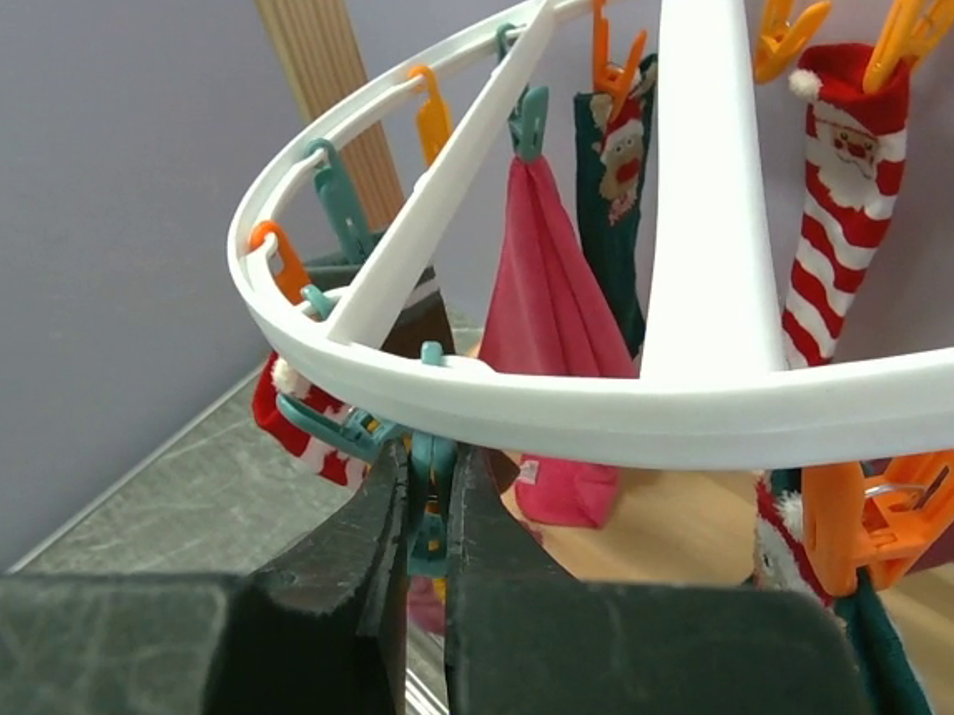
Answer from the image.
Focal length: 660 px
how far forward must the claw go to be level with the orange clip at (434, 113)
Roughly 217 millimetres ahead of the tips.
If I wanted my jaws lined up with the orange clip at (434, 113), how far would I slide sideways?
Approximately 9 millimetres left.
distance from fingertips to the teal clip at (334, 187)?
Looks like 161 millimetres.
